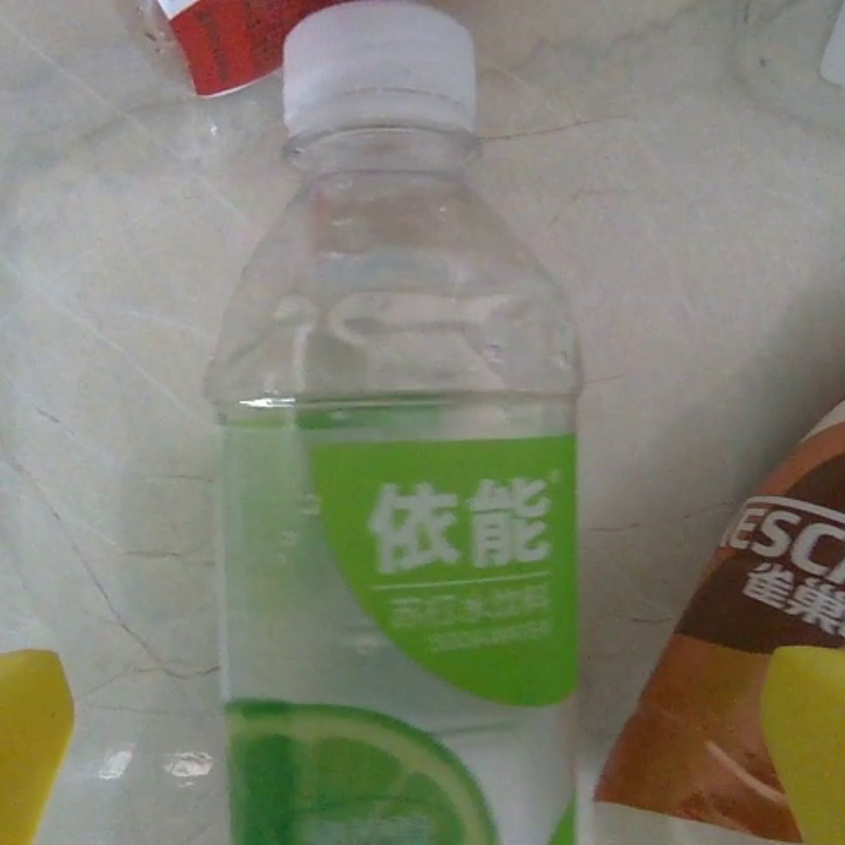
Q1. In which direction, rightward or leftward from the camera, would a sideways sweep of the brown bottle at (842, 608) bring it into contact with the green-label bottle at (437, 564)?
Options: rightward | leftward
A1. leftward

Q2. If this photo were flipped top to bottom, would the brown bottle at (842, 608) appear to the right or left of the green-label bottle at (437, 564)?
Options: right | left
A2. right

